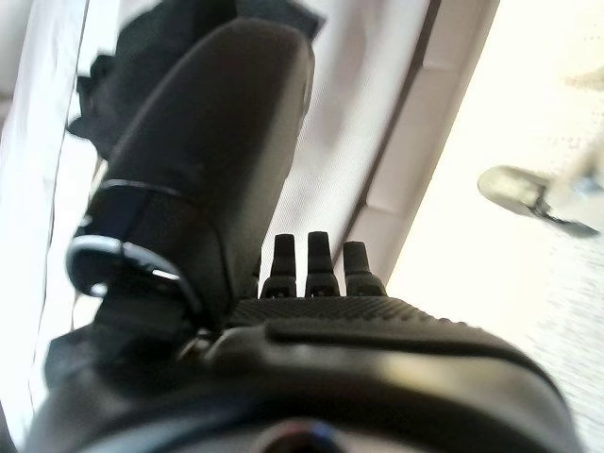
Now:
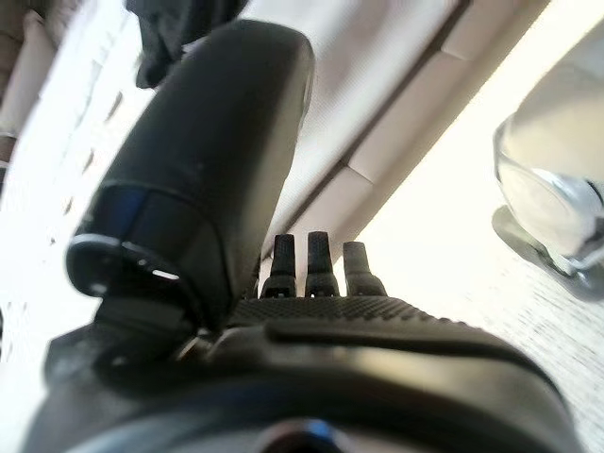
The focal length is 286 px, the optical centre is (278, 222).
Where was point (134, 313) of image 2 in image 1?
on the gripper
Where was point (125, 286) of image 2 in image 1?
on the gripper
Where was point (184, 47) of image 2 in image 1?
hidden
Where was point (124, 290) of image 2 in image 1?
on the gripper
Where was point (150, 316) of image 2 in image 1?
on the gripper
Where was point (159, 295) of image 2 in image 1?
on the gripper
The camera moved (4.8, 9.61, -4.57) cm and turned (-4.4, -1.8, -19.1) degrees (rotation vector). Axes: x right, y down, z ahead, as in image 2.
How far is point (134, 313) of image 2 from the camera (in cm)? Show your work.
Same point in image 1: it moves with the camera, so can't triangulate
Depth: about 5.3 cm
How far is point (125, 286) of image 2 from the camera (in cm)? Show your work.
Same point in image 1: it moves with the camera, so can't triangulate
Depth: about 5.4 cm
